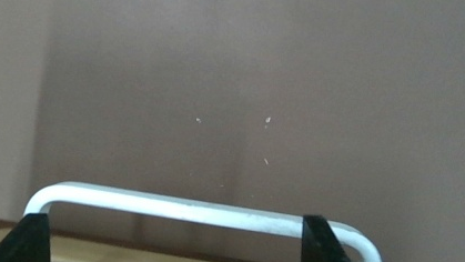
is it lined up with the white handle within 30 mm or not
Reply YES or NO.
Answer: YES
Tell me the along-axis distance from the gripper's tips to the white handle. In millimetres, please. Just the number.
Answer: 69
